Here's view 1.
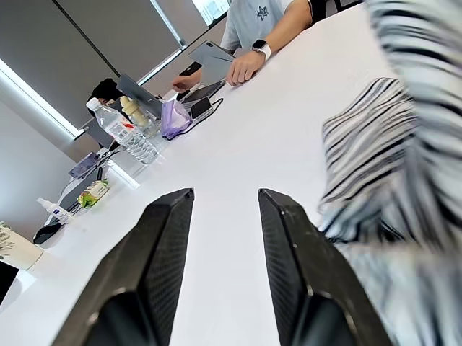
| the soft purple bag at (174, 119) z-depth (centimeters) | 72.0 |
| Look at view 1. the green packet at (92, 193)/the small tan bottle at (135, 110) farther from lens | small tan bottle |
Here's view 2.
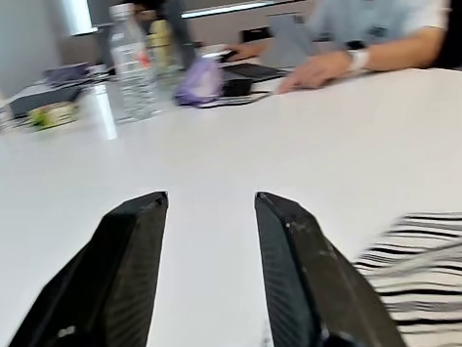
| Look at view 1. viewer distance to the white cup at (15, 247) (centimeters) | 57.2 |
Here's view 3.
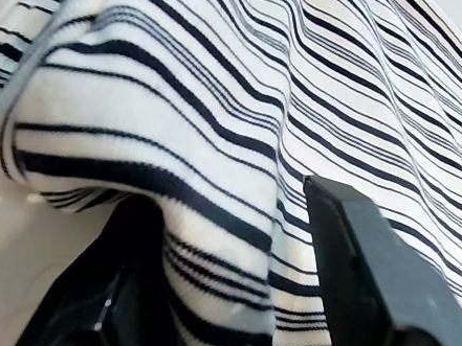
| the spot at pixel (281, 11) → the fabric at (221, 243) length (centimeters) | 12.0 |
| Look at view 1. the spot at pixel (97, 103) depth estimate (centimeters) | 59.5 |
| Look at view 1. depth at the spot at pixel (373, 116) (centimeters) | 25.7 |
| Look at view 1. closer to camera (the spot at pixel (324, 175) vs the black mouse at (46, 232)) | spot at pixel (324, 175) |
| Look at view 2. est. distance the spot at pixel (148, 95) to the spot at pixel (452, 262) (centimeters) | 59.6 |
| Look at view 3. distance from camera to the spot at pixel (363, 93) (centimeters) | 15.4 |
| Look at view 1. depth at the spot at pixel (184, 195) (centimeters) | 8.7 |
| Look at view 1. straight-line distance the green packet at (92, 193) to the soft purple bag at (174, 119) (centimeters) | 35.3 |
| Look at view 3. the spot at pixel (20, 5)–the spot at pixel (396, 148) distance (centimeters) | 15.6 |
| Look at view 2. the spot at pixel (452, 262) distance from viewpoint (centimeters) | 21.3 |
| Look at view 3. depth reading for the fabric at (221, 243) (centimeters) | 6.5 |
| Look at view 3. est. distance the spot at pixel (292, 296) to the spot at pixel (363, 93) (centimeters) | 10.8 |
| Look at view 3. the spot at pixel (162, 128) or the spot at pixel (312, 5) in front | spot at pixel (162, 128) |
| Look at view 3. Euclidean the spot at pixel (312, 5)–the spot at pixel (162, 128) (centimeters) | 13.2 |
